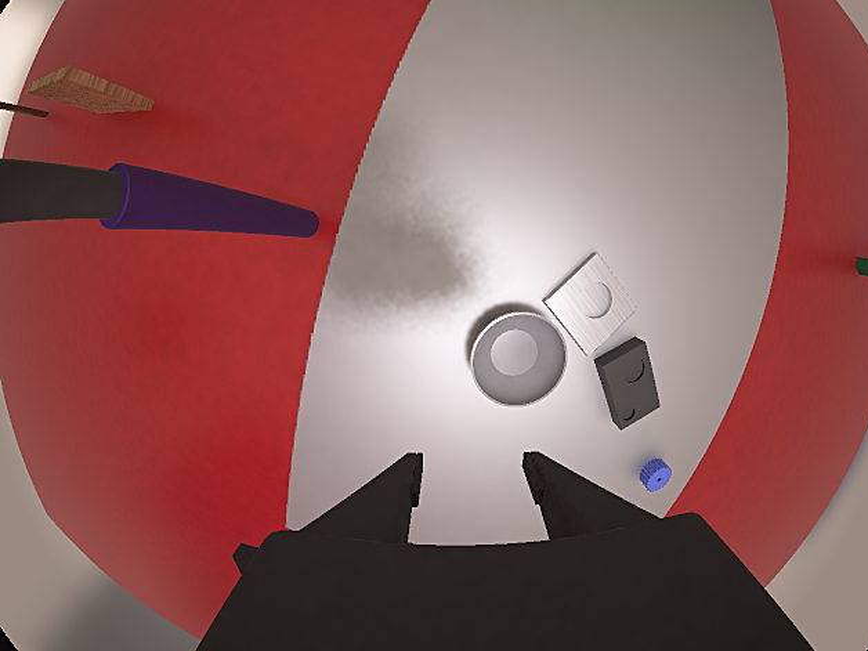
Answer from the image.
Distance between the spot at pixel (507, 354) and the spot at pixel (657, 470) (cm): 25 cm
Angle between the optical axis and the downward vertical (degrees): 12 degrees
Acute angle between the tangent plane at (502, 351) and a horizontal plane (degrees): 0 degrees
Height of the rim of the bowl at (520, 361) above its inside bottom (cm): 3 cm
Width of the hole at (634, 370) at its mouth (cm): 3 cm
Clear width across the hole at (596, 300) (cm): 4 cm
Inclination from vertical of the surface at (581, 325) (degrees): 89 degrees
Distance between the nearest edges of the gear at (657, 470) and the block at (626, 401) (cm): 9 cm
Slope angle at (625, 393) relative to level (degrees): 0 degrees
